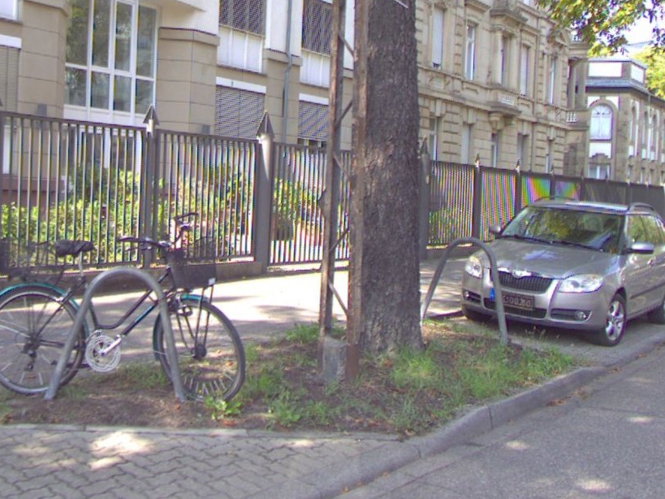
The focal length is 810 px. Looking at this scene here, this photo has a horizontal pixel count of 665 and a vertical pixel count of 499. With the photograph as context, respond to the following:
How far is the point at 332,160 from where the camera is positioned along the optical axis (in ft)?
19.4

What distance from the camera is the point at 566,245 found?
9.89 meters

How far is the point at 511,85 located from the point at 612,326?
27090 millimetres

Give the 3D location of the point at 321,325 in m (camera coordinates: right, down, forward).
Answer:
(-0.12, 0.66, 7.59)

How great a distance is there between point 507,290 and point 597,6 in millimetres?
10612

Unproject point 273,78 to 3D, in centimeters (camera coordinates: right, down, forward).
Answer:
(-161, -449, 2199)

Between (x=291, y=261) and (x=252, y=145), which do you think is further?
(x=291, y=261)

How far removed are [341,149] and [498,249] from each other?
116 inches

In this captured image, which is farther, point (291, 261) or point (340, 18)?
point (291, 261)

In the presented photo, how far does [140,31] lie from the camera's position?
2006cm

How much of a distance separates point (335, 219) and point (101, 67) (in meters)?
13.0

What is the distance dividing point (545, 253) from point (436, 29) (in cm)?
2175

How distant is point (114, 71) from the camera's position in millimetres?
17675

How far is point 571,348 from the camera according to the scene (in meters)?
9.07

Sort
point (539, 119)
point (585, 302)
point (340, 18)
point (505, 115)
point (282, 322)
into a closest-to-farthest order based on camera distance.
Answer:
point (340, 18) < point (282, 322) < point (585, 302) < point (505, 115) < point (539, 119)

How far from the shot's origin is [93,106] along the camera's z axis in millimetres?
21098

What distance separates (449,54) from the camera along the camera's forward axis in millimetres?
31256

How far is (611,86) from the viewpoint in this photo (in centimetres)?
5274

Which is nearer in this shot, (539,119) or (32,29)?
(32,29)

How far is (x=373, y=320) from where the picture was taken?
6626mm

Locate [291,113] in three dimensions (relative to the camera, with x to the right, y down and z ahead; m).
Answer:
(-1.16, -3.66, 22.80)

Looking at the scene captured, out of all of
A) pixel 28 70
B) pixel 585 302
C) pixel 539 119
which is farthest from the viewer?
pixel 539 119

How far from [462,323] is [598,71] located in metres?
47.2
